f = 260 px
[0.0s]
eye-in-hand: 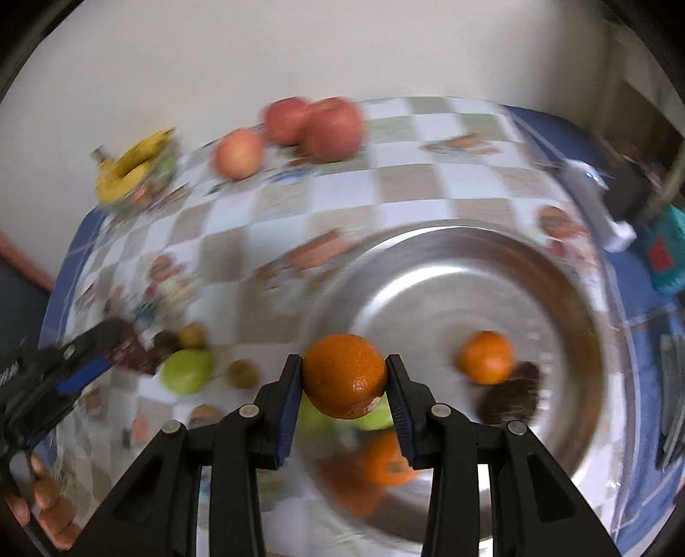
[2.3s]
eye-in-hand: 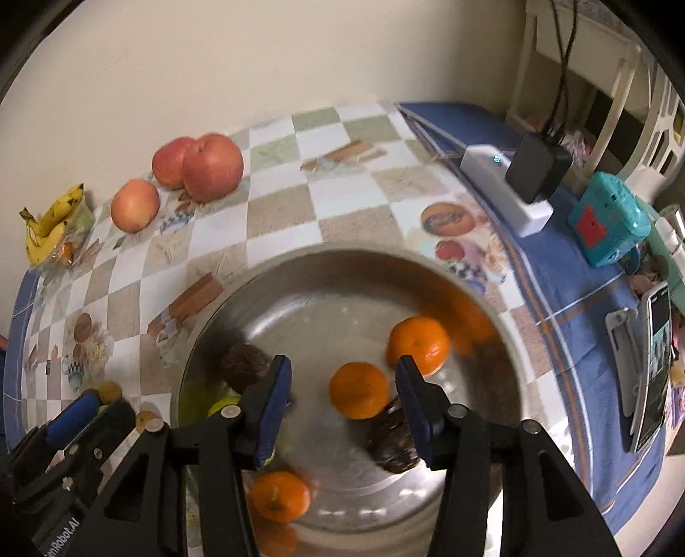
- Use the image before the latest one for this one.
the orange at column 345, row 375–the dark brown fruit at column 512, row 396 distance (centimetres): 11
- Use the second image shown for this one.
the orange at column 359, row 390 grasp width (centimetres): 4
